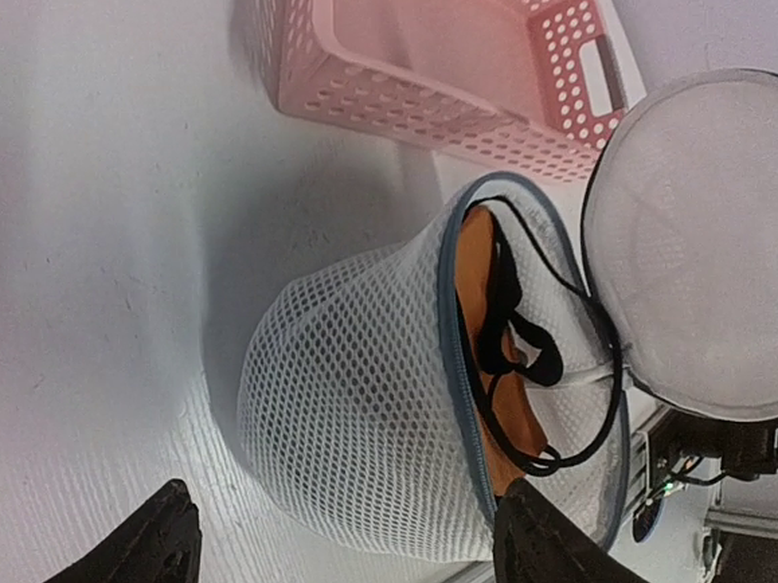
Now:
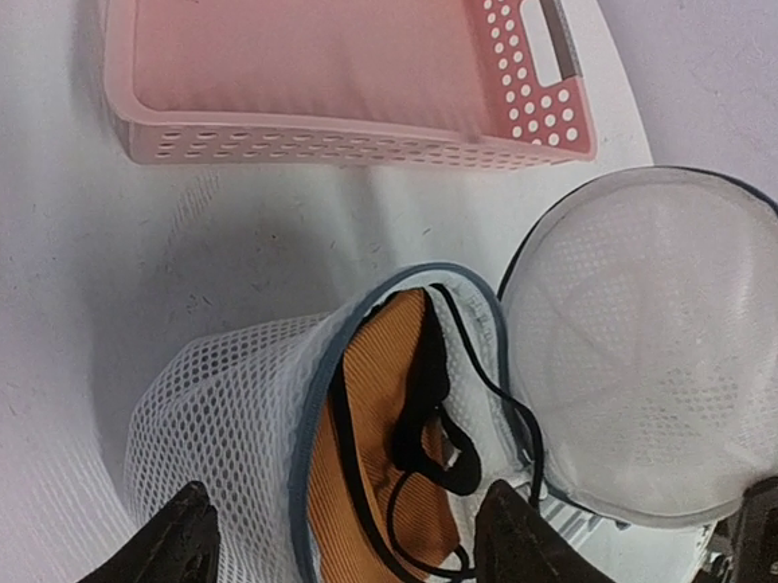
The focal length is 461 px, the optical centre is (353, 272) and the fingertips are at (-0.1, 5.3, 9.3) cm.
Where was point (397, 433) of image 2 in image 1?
[481, 341]
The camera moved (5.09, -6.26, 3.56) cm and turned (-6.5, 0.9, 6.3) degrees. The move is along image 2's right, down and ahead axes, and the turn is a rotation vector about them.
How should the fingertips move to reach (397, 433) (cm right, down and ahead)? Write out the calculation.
Same point in image 1: (481, 341)
Lens distortion: small
Corrected for the turn = (481, 341) rotated by (6.5, -0.9, -6.3) degrees = (476, 274)
Parallax in y = 274 - 433 = -159 px
Pixels from centre = 274 - 272 = 2 px
Depth = (focal length * move down - pixels from centre * move ahead) / parallax = (461 * (-6.26) - 2 * 3.56) / (-159) = (-2885.86 - 7.12) / (-159) = -2892.98 / (-159) = 18.2 cm
Right of the camera ~ 1.8 cm
Down from the camera ~ 6.7 cm
From the fingertips = (right, down, depth) - fingertips = (1.8, 6.7, 18.2) - (-0.1, 5.3, 9.3) = (1.9, 1.4, 8.9) cm
Between the fingers? no
